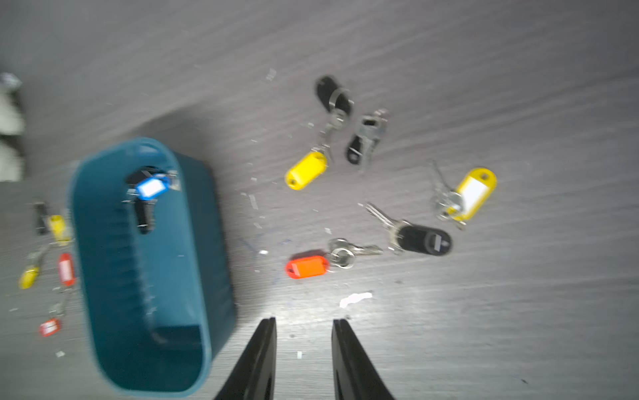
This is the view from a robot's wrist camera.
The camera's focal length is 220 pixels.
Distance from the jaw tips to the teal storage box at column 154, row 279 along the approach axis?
I'd say 164 millimeters.

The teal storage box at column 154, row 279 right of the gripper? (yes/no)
No.

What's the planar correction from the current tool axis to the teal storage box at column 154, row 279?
It's 215 millimeters left and 138 millimeters down in the gripper's frame.

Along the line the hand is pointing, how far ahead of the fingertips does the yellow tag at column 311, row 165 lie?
I'd say 167 millimeters.

